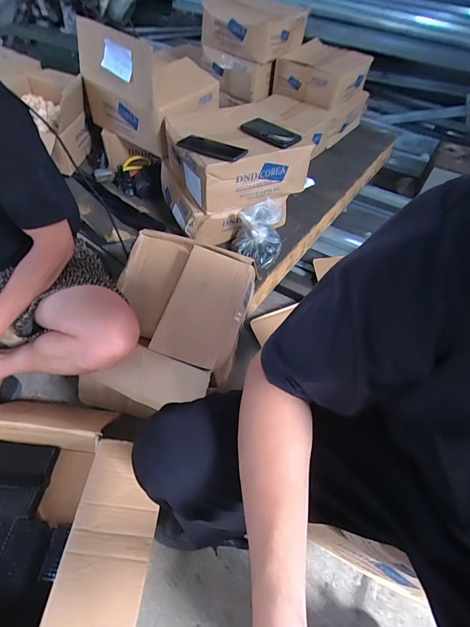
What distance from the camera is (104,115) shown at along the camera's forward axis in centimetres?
108.8

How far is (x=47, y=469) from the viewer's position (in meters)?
0.70

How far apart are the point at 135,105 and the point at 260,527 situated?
1117mm

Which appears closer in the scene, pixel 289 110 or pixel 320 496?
pixel 320 496

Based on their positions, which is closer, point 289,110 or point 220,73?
point 289,110

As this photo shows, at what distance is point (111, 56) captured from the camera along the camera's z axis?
3.252 ft

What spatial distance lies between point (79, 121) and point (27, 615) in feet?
4.49

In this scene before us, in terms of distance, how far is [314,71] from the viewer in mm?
1438

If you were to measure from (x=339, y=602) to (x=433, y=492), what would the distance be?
434mm

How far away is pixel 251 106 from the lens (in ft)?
3.41

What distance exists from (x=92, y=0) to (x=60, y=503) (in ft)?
8.61

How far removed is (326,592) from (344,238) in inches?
40.29

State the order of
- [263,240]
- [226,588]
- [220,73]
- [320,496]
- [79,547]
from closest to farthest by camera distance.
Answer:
[320,496], [79,547], [226,588], [263,240], [220,73]

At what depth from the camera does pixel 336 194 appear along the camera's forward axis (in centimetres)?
125.2

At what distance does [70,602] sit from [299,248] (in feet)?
3.16

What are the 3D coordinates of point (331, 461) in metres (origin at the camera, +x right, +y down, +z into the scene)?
(0.114, 0.173, 0.394)

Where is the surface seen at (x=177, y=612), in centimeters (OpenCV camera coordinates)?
(-10.5, 54.2, 60.9)

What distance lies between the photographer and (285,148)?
85.2cm

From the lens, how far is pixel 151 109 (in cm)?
96.7

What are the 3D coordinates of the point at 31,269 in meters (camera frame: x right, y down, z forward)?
(-0.424, -0.091, 0.700)

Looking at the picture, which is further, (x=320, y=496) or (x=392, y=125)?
(x=392, y=125)

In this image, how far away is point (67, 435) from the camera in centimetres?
67.1

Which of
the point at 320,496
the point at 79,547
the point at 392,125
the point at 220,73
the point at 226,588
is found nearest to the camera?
the point at 320,496
